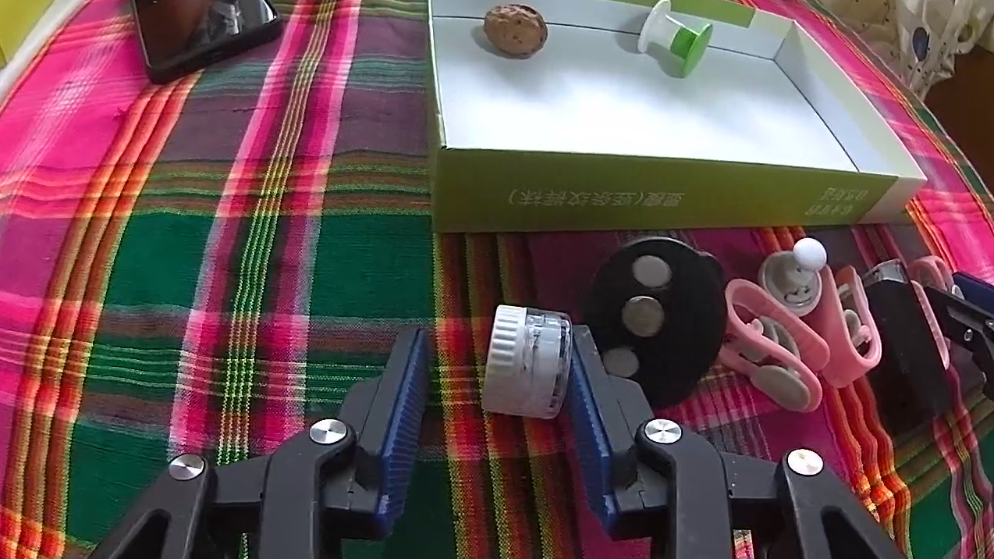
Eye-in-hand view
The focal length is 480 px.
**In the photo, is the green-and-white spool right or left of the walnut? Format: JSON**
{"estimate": "right"}

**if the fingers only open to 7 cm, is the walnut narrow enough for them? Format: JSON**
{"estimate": true}

